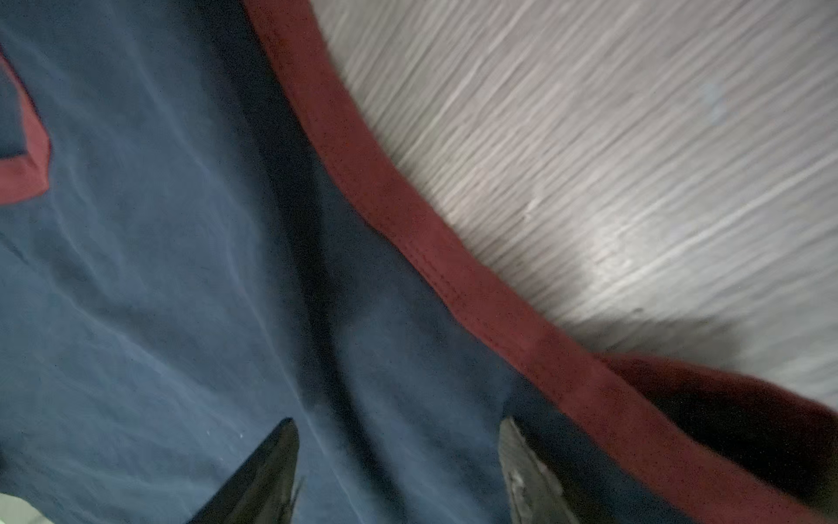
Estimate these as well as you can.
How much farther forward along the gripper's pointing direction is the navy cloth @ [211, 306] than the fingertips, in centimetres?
3.4 cm.
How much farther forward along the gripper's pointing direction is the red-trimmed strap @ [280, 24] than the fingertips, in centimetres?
4.1 cm.
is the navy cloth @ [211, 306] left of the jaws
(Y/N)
Y.
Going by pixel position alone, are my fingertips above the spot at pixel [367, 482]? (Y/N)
Y.
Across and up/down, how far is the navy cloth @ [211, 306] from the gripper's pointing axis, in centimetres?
Left 7.5 cm and up 2.1 cm.
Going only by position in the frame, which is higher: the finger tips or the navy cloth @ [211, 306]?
The navy cloth @ [211, 306].
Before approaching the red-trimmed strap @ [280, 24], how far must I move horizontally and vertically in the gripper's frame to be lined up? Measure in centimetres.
Left 3.4 cm and up 10.6 cm.
